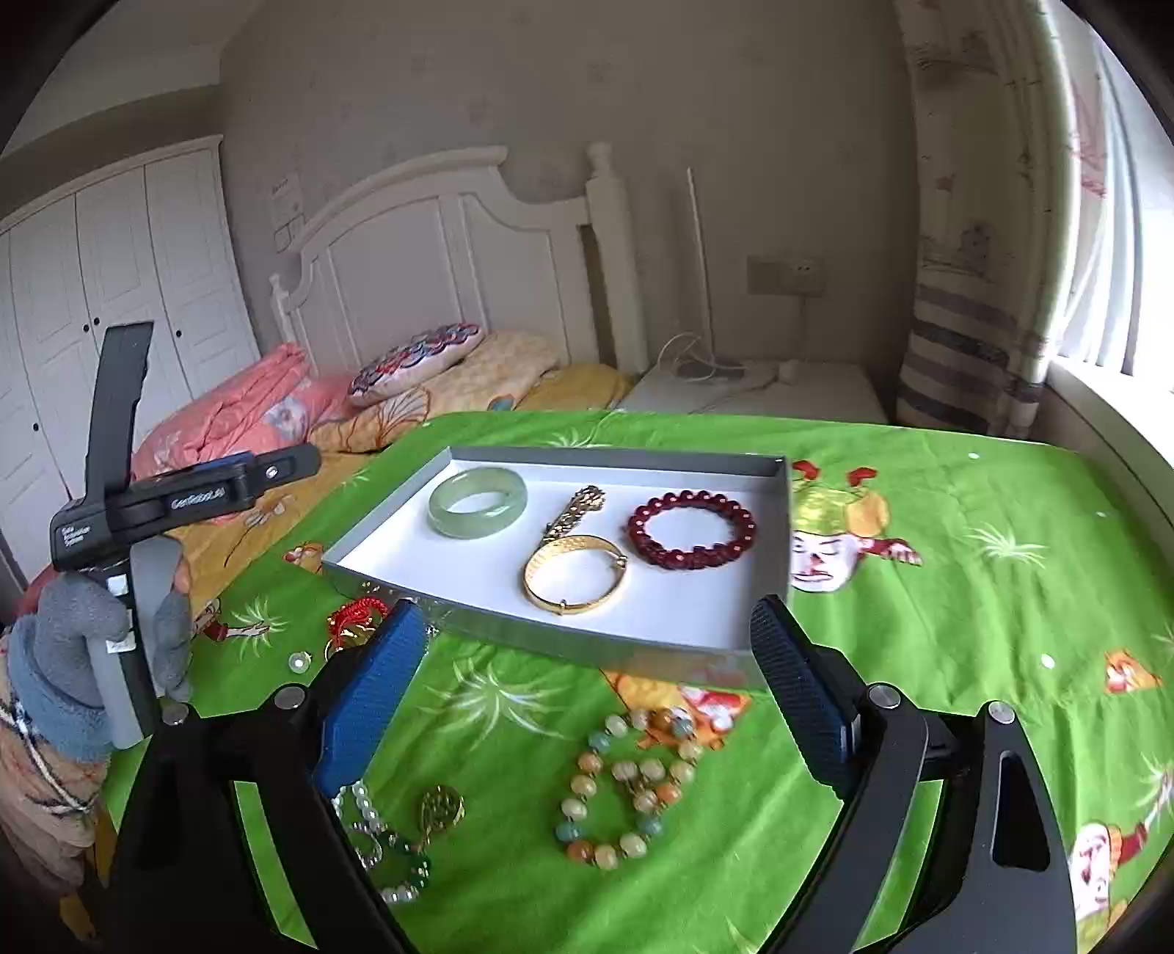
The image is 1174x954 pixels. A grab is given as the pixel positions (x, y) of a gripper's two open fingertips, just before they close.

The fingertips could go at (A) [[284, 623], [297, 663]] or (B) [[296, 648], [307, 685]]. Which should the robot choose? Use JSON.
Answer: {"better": "B", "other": "finger_hits_object"}

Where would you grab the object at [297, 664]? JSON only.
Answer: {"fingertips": [[297, 644], [305, 689]]}

